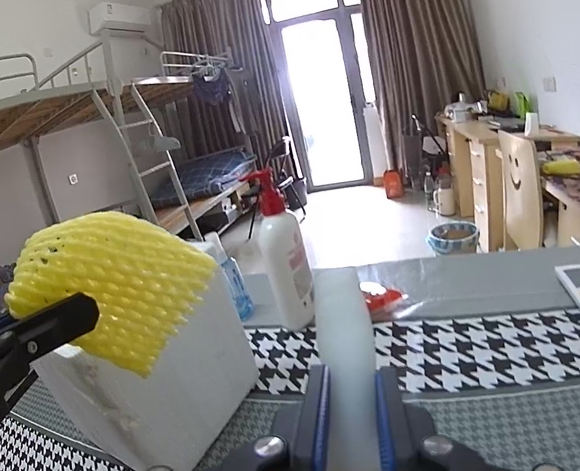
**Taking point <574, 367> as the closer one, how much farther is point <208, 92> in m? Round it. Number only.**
2.69

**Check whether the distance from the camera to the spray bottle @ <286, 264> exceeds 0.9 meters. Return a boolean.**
False

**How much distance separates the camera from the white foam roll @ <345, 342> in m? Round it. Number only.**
0.13

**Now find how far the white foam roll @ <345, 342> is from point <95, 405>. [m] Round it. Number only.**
0.21

